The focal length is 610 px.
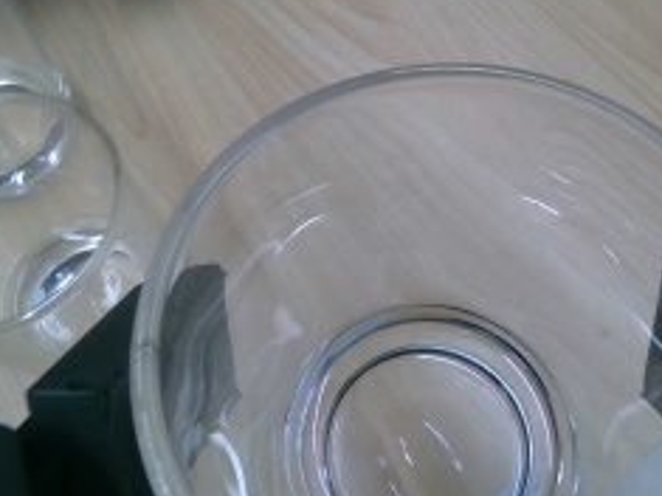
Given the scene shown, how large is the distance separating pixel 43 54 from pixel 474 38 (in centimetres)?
19.9

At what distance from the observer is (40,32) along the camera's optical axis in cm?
30.2

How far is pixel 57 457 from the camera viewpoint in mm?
69

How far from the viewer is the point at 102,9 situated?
1.010ft

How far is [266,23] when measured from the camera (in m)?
0.302

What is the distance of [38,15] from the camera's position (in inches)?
12.08

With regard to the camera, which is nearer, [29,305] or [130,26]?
[29,305]

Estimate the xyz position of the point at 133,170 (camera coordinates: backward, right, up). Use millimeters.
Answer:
(-270, -83, 33)

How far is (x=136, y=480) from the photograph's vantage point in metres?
0.071

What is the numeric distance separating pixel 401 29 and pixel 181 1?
0.356 ft

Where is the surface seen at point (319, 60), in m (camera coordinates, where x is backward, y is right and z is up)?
(-0.291, -0.005, 0.088)

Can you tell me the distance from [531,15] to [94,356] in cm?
28.9

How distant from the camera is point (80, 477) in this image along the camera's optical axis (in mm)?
69

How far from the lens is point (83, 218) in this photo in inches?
10.15

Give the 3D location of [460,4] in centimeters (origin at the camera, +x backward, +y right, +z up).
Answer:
(-30.3, 6.5, 12.2)

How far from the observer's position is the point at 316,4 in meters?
0.306

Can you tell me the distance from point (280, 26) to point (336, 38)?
2.8 centimetres

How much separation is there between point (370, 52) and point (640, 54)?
13.2 cm

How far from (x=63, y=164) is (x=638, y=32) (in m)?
0.275
